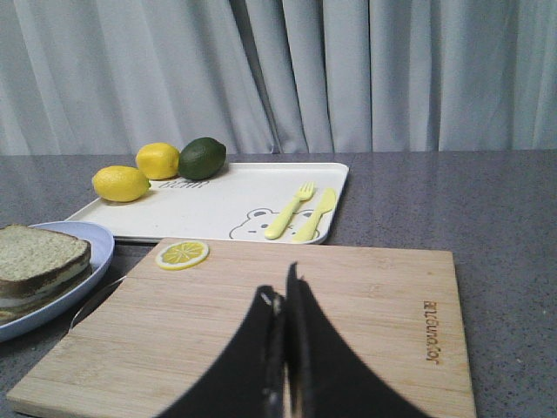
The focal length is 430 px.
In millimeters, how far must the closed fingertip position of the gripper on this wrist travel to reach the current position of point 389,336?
244

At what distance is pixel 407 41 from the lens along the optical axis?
0.70m

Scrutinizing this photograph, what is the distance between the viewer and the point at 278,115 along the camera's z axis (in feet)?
2.64

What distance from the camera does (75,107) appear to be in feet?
3.03

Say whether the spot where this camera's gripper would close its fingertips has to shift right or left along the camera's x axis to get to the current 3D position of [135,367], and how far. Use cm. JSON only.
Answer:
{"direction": "left", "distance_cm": 11.2}

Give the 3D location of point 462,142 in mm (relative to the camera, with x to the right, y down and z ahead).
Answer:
(320, -97, 740)

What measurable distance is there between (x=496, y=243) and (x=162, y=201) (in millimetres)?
466

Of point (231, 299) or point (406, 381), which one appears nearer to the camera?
point (406, 381)

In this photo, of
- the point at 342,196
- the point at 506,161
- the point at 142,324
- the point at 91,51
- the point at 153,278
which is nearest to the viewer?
the point at 142,324

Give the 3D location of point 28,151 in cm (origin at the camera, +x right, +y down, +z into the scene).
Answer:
(-58.7, -11.1, 102.5)

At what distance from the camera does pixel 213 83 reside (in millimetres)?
818

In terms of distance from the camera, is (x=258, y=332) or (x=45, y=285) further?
(x=45, y=285)

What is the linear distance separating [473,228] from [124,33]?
715 mm

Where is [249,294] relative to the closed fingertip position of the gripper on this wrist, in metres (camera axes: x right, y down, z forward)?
(-0.028, 0.058, 0.286)

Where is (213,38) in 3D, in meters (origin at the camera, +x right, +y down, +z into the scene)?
(-0.113, -0.291, 0.782)

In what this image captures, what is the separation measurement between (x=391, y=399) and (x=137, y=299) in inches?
15.26

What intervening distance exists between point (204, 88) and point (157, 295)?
1.668 feet

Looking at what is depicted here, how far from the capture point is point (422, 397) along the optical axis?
281 mm

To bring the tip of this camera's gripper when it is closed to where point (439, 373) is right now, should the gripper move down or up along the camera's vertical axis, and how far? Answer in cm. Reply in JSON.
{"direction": "down", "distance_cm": 8.8}

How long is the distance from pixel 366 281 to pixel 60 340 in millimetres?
289

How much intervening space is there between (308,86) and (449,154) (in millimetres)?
270

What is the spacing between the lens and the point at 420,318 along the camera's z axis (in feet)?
1.14

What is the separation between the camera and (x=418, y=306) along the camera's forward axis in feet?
1.18

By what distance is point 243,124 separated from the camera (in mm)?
846

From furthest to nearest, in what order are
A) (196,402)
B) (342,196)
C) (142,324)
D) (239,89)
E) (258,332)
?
(239,89), (342,196), (142,324), (258,332), (196,402)

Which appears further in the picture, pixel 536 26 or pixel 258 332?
pixel 536 26

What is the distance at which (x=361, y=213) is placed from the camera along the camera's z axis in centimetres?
56.9
